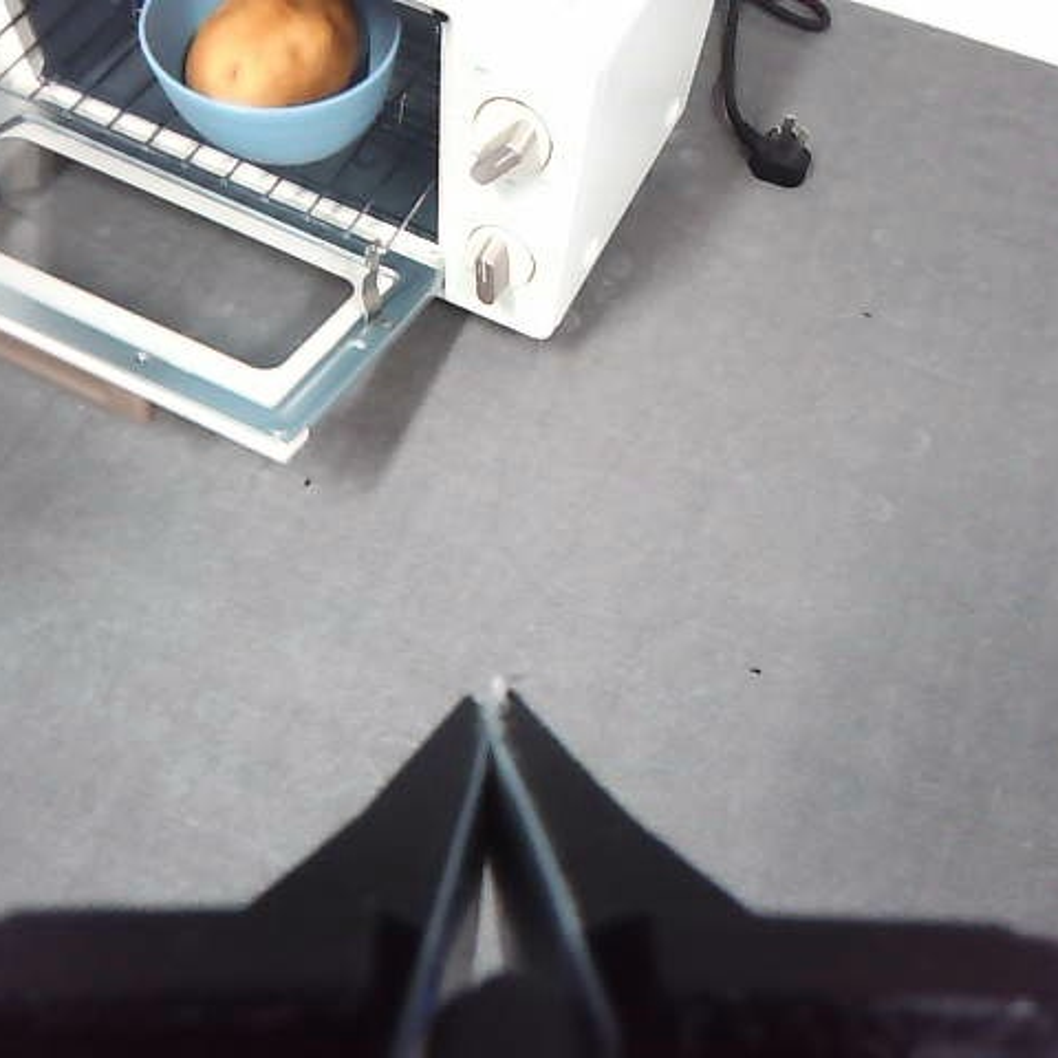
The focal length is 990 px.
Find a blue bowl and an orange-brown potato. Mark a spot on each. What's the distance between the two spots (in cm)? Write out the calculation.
Blue bowl: pixel (300, 133), depth ≈ 47.9 cm
Orange-brown potato: pixel (263, 54), depth ≈ 46.9 cm
Difference in the image plane ≈ 3.6 cm
Depth difference = 47.9 − 46.9 = 1.0 cm
Straight-line distance = √(difference in the image plane² + depth difference²) = √(3.6² + 1.0²) = 3.7 cm
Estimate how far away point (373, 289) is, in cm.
49.8
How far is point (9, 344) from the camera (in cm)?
53.8
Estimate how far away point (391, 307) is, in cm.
51.2
